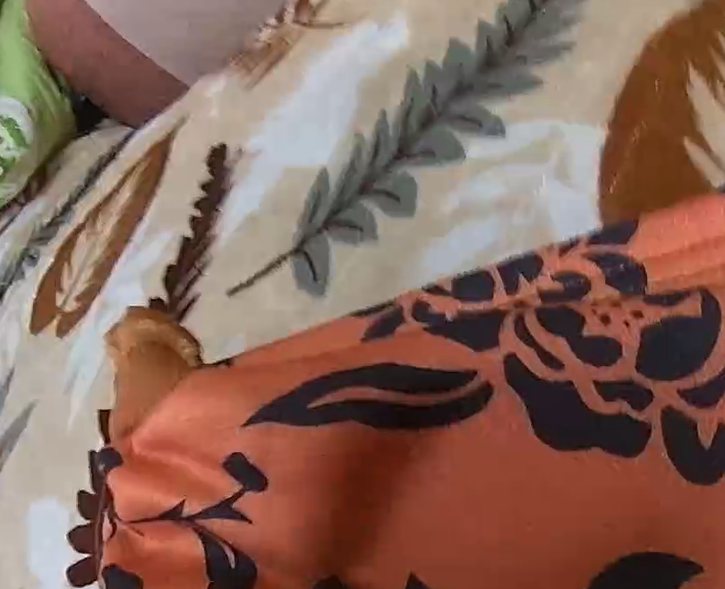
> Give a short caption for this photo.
Orange floral cloth on leaf-print fabric
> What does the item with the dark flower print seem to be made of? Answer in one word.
Fabric
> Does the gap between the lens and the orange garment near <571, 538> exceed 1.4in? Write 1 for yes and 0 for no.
1
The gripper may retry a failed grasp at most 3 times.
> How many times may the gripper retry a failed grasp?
It may retry a failed grasp at most 3 times.
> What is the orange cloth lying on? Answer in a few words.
A cream leaf-patterned cloth
